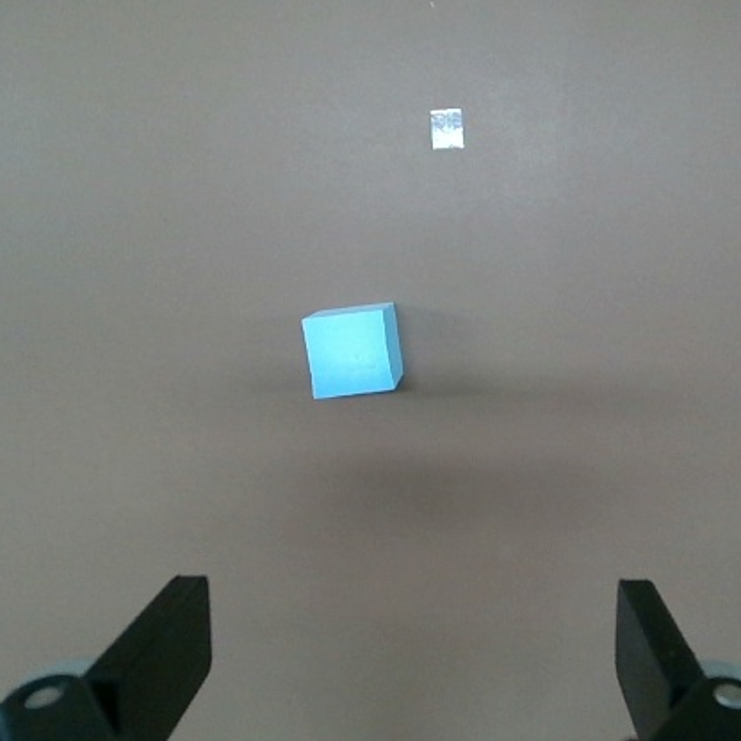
Question: Looking at the gripper, is the sky-blue block off to its left or its right? Answer in JSON.
Answer: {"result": "left"}

Question: Before grasping, in my camera's picture, do I need to go up or down to point straight at the sky-blue block? Answer in JSON.
Answer: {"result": "up"}

Question: how far till the fingertips are even with the sky-blue block
Answer in cm. Answer in JSON.
Answer: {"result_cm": 34.2}

